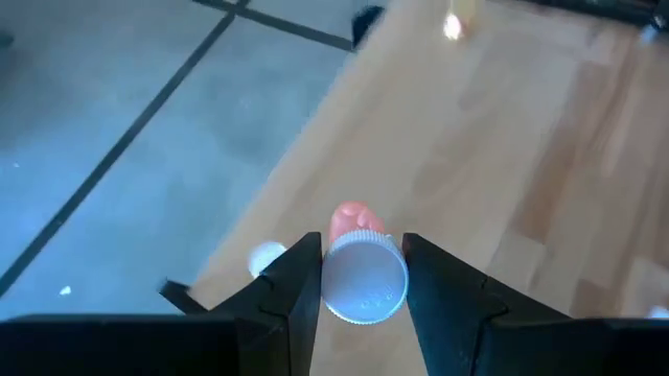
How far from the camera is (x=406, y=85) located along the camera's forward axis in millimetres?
326

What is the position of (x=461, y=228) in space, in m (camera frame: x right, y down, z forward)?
(0.097, 0.029, 0.264)

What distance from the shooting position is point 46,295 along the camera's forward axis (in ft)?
4.47

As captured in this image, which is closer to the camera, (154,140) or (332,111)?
(332,111)

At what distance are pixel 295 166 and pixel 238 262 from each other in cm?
9.6

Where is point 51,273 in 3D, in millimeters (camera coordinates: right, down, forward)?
(-1188, 343, 1396)

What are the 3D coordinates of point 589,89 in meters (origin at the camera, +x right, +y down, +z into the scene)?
(0.346, -0.139, 0.459)

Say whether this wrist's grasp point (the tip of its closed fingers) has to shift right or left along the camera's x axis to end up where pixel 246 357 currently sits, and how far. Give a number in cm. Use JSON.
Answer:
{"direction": "left", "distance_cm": 2.0}

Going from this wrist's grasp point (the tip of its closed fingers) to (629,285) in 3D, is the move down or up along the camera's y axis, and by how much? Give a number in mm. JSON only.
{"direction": "down", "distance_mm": 83}

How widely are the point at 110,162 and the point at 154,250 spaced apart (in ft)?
1.76

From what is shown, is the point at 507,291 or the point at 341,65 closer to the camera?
the point at 507,291

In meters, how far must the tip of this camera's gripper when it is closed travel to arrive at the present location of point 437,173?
0.19

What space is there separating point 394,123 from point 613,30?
43.3 centimetres

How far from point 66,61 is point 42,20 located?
460mm

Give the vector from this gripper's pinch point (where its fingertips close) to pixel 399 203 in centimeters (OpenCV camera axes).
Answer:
(4.2, -0.9, 17.0)

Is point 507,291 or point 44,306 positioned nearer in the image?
point 507,291

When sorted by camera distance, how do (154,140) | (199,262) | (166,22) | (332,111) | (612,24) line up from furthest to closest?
(166,22), (154,140), (199,262), (612,24), (332,111)

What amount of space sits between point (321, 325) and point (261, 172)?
48.59 inches

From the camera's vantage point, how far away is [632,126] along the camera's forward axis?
0.43 meters

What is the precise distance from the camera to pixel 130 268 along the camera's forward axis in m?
1.35

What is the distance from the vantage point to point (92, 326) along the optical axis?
0.110 ft

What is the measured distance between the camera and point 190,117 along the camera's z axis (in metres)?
1.61

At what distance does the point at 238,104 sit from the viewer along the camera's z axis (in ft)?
5.24

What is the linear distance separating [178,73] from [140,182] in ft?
2.03

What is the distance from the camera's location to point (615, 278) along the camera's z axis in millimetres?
365

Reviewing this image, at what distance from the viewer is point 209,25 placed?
186.0 cm

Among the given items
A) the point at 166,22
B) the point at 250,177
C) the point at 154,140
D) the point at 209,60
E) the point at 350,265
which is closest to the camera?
the point at 350,265
